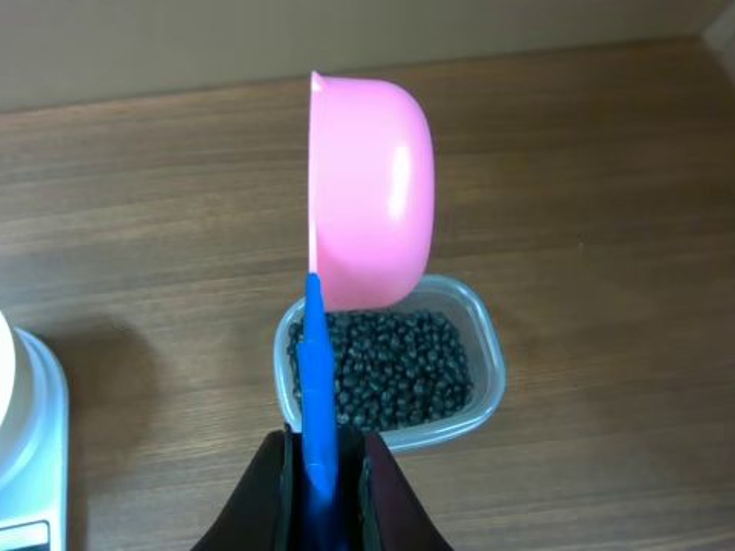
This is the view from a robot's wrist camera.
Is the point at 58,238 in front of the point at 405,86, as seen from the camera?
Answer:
yes
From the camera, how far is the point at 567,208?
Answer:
20.3 inches
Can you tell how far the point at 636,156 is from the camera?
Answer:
21.7 inches
